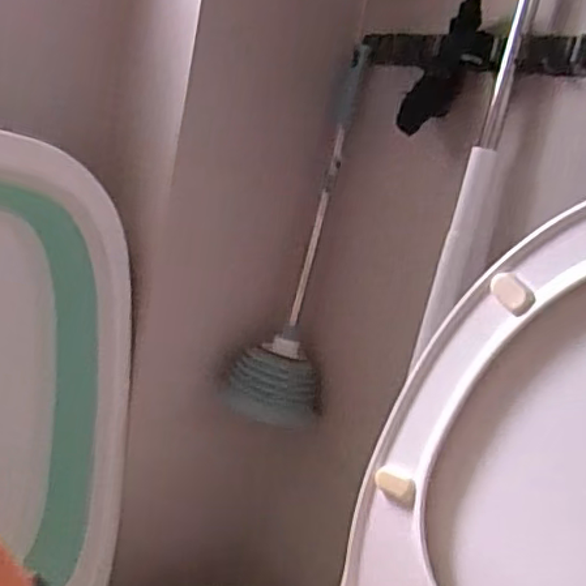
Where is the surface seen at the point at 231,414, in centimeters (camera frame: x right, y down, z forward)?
(-9.2, 18.2, 106.8)

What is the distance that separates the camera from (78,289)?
1025mm

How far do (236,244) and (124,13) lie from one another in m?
0.56

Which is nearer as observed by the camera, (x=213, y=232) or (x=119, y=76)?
(x=119, y=76)

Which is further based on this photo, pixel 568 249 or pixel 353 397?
pixel 353 397

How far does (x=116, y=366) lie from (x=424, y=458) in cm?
61.6

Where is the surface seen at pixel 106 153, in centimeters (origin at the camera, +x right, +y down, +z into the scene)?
(-32.9, -24.4, 127.2)

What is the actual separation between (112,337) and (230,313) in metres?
0.54

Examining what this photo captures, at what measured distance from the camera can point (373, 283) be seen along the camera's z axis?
3.418 ft

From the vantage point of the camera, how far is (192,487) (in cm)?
107.5

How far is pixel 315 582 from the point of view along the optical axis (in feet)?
3.37

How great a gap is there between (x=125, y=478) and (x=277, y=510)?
9.52 inches

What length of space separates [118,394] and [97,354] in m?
0.07

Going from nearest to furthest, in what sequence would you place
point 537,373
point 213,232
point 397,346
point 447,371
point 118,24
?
point 537,373 < point 447,371 < point 397,346 < point 118,24 < point 213,232

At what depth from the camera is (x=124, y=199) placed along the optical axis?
4.644 ft

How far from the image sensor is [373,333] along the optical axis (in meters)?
1.04

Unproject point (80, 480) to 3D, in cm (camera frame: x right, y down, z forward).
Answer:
(-32.9, 29.0, 109.2)

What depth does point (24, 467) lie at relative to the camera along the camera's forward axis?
1083mm

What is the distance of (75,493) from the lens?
1091mm

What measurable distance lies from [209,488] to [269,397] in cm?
16.9

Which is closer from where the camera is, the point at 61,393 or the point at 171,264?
the point at 61,393

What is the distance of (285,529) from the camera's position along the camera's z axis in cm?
104.4

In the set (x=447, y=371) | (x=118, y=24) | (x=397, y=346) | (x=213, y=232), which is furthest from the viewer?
(x=213, y=232)
